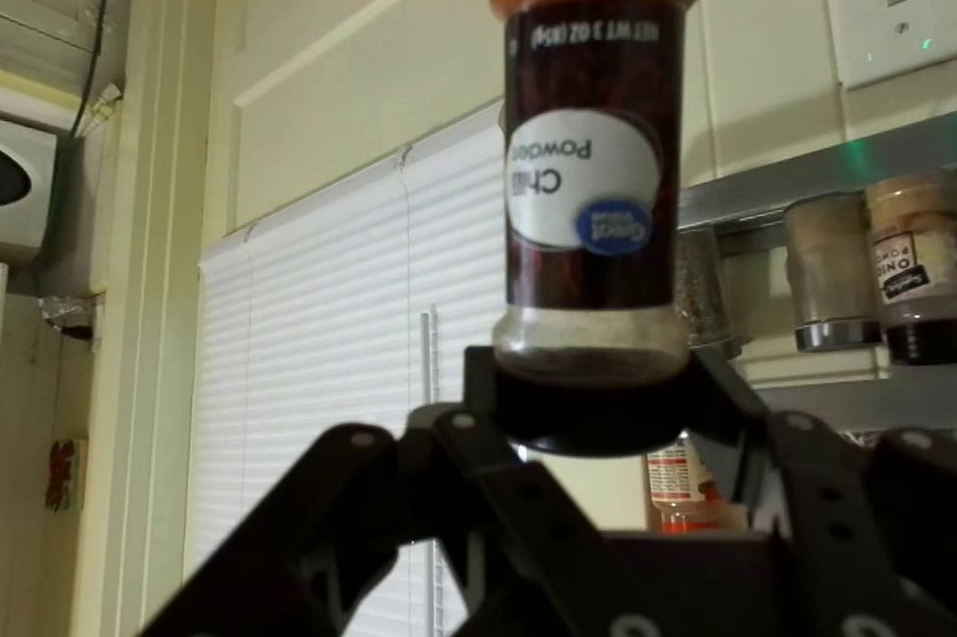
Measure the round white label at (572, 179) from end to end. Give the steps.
Real size ~ 3.4 cm
Opposite edges: (505, 171), (658, 190)
Size in the image = sqrt((658 - 505)**2 + (190 - 171)**2) = 154 px
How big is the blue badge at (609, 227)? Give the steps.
Real size ~ 1.7 cm
Opposite edges: (575, 227), (651, 227)
Size in the image = 651 - 575 = 76 px
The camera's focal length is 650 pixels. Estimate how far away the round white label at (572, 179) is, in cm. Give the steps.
Depth = focal length * real size / size in the image = 650 * 3.4 / 154 = 14.4 cm
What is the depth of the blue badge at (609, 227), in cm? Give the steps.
Depth = focal length * real size / size in the image = 650 * 1.7 / 76 = 14.5 cm
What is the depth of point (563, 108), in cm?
13.8
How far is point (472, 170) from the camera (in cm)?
75.5
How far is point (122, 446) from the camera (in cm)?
114.7
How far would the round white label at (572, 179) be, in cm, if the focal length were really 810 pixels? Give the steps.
Depth = focal length * real size / size in the image = 810 * 3.4 / 154 = 17.9 cm
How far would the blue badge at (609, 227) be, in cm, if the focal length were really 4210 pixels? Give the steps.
Depth = focal length * real size / size in the image = 4210 * 1.7 / 76 = 94.2 cm
